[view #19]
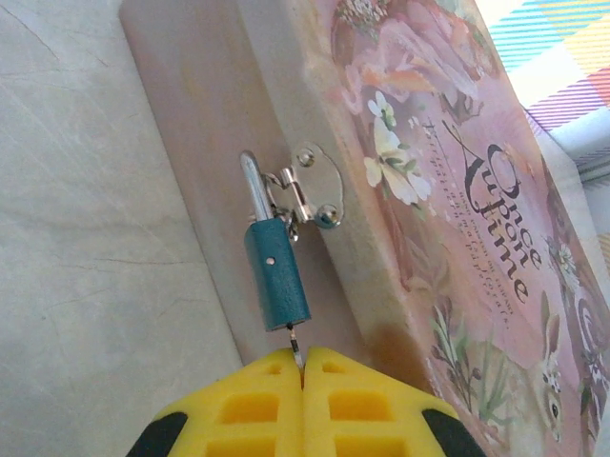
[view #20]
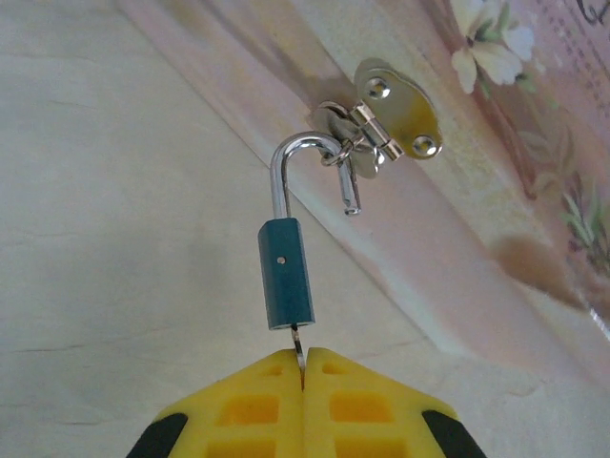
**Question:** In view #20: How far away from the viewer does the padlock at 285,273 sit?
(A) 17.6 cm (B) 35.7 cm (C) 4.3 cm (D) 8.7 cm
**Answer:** (D) 8.7 cm

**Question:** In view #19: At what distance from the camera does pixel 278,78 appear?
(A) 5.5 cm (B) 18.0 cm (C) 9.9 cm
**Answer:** (C) 9.9 cm

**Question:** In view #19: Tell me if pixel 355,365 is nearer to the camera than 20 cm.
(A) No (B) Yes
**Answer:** (B) Yes

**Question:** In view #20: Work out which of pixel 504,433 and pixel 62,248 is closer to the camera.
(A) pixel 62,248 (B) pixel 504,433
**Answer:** (A) pixel 62,248

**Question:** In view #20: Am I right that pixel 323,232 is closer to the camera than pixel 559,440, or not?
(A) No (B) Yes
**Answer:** (B) Yes

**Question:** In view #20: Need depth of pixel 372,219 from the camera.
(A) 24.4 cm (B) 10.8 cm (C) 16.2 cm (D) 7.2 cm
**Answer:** (C) 16.2 cm

